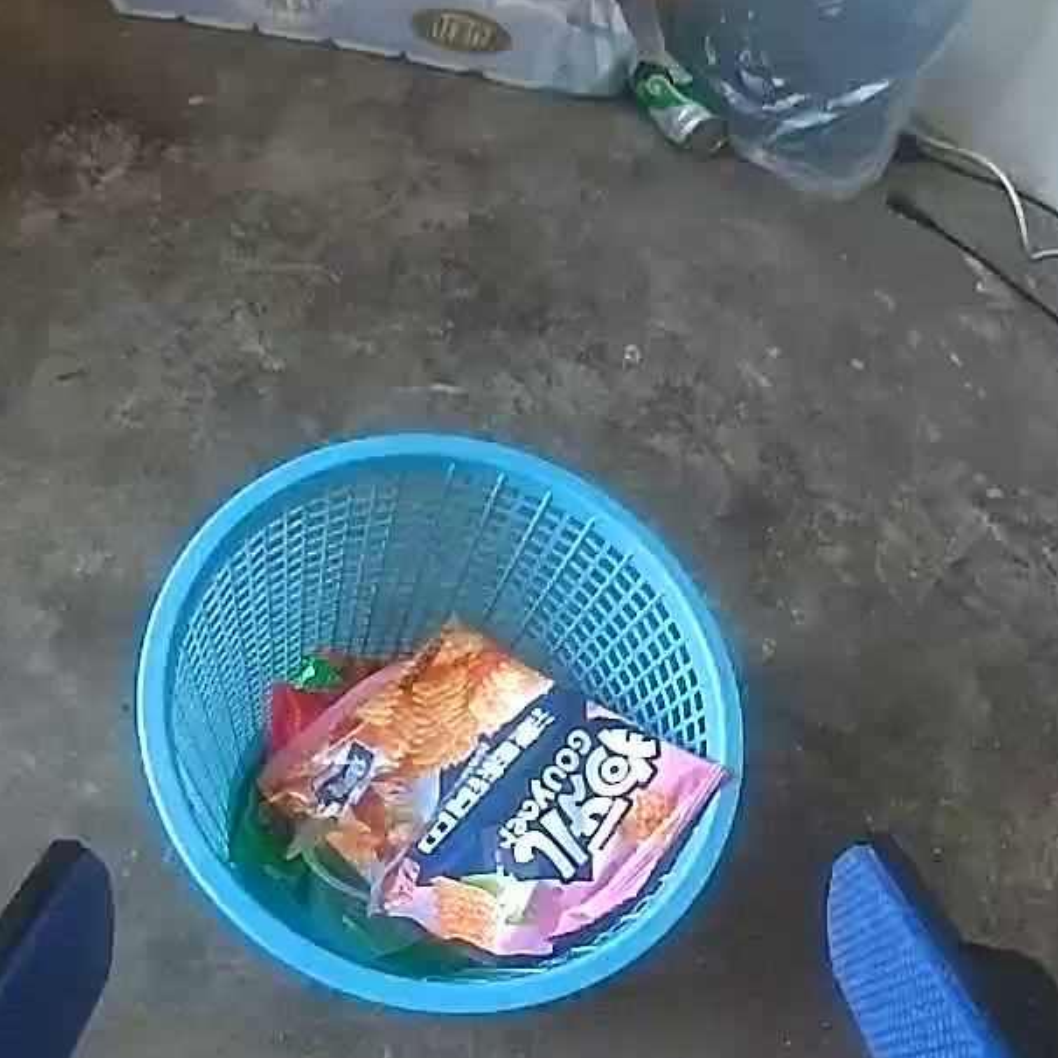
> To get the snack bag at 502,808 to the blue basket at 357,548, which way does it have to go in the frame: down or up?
Up
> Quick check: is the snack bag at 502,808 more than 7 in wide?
Nope
